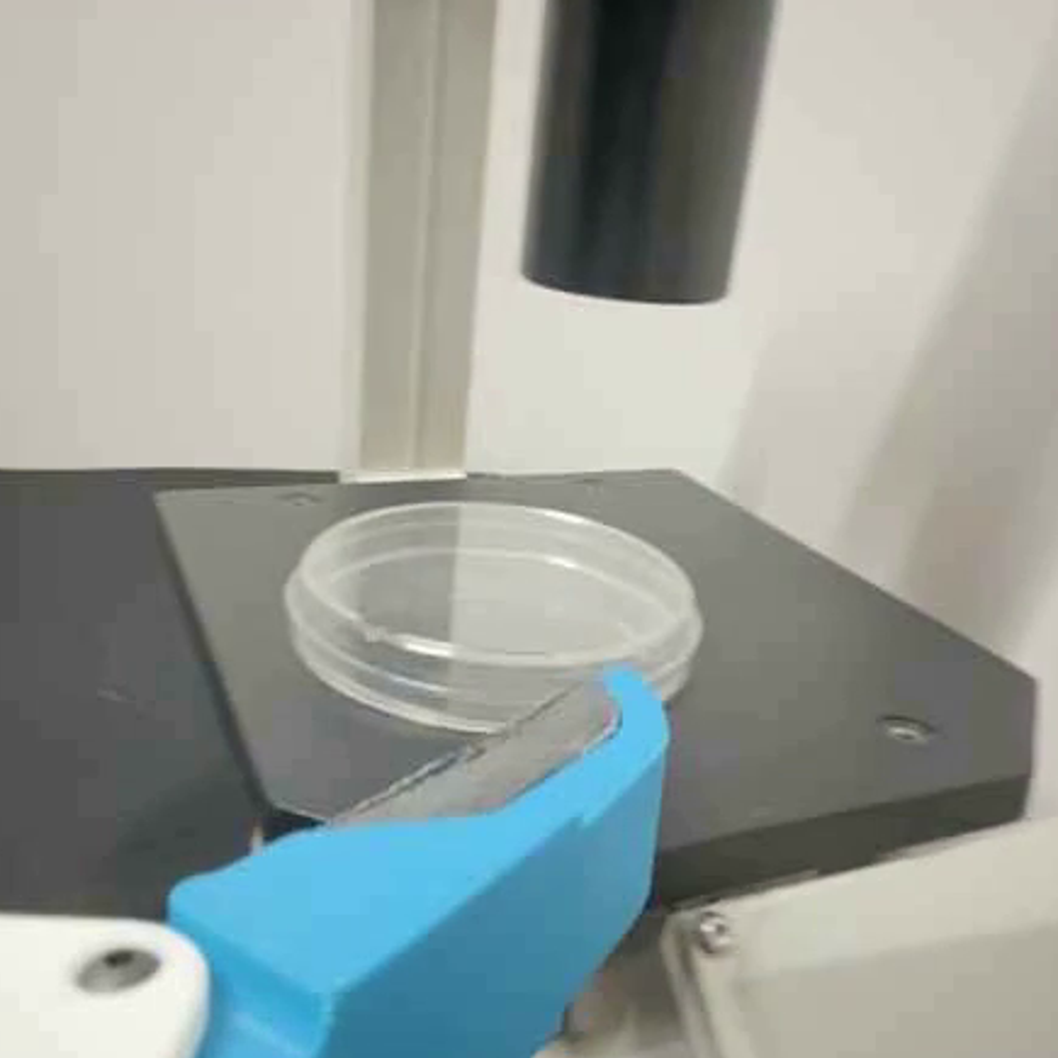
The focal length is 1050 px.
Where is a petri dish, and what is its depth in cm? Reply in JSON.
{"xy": [443, 614], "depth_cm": 22.5}
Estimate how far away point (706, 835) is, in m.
0.17
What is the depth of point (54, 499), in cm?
80.3
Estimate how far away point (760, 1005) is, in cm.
16.1
